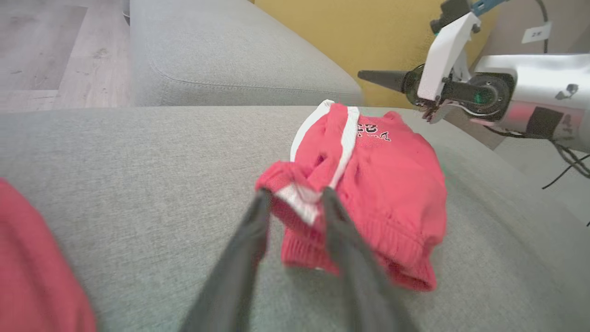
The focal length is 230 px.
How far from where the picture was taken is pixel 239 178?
0.19 meters

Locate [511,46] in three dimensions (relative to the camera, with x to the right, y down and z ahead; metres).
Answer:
(0.641, -0.388, 0.631)

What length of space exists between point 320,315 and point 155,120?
229 mm

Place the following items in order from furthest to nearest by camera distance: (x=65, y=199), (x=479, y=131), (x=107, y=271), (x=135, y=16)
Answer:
1. (x=479, y=131)
2. (x=135, y=16)
3. (x=65, y=199)
4. (x=107, y=271)

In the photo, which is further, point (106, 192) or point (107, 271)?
point (106, 192)

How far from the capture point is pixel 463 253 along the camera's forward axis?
0.675ft

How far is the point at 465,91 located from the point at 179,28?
1.915 ft

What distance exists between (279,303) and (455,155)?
386mm

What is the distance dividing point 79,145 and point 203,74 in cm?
29.1

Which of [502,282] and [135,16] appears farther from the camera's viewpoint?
[135,16]

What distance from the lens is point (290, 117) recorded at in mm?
308

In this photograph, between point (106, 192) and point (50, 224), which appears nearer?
point (50, 224)

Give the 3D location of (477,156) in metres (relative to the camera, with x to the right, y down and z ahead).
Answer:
(0.340, -0.038, 0.411)

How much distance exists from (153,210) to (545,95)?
318mm

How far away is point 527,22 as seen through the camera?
592 mm

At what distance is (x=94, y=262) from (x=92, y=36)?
1594 mm

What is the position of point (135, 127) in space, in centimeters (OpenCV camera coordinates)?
(-15.1, -4.7, 20.9)

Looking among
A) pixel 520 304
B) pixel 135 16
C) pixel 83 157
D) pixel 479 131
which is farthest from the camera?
pixel 479 131

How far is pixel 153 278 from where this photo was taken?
4.78 inches

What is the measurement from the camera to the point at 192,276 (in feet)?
0.42

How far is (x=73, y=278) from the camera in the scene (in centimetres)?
10.3

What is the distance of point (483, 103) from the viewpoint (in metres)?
0.21

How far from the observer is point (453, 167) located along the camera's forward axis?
1.103 feet
